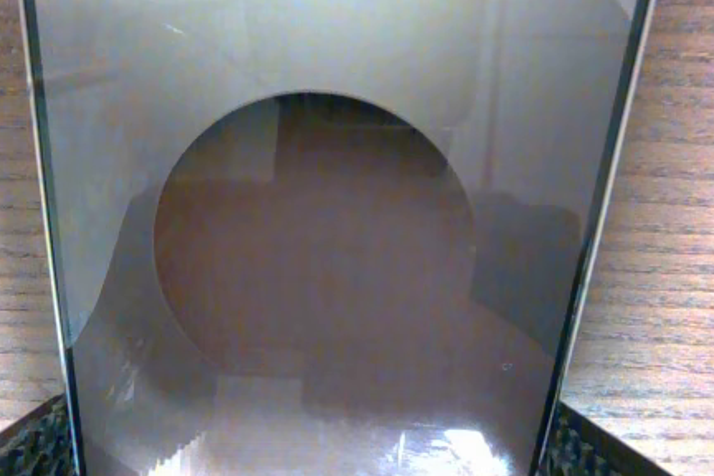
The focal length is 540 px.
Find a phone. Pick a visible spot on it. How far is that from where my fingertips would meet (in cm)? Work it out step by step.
Where the fingertips would meet: pixel (315, 428), depth ≈ 9.5 cm
Phone: pixel (334, 106), depth ≈ 7.2 cm
Forward = object depth − fingertip depth = 7.2 − 9.5 = -2.3 cm
Right of the fingertips ≈ 0.3 cm
Down from the fingertips ≈ -5.1 cm
Total distance = √(forward² + right² + down²) = √((-2.3)² + 0.3² + (-5.1)²) = 5.6 cm
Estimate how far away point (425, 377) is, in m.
0.084
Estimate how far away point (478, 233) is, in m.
0.078
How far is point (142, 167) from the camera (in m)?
0.075
